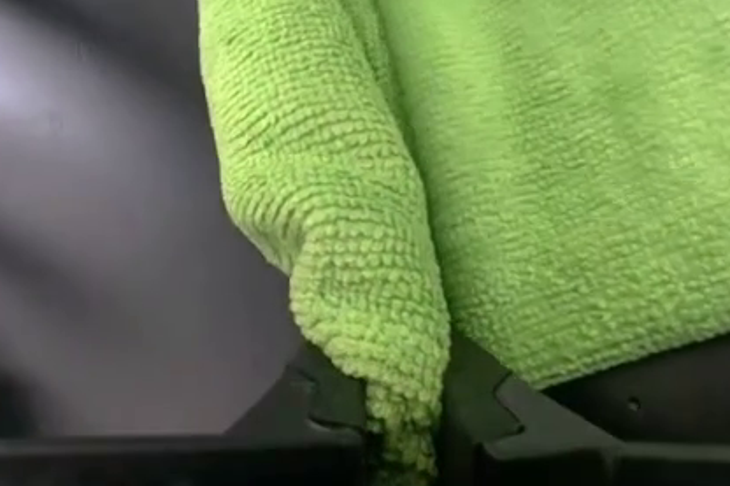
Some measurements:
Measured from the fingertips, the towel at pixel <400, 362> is 3.5 centimetres away.
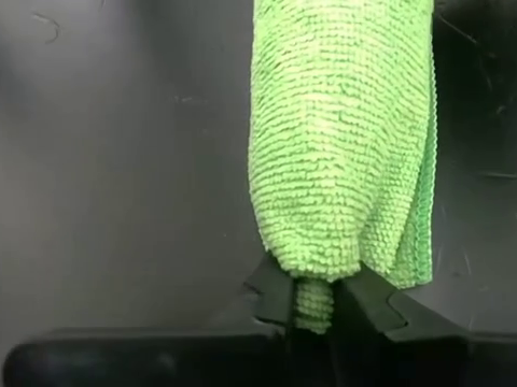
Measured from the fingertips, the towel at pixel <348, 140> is 3.8 centimetres away.
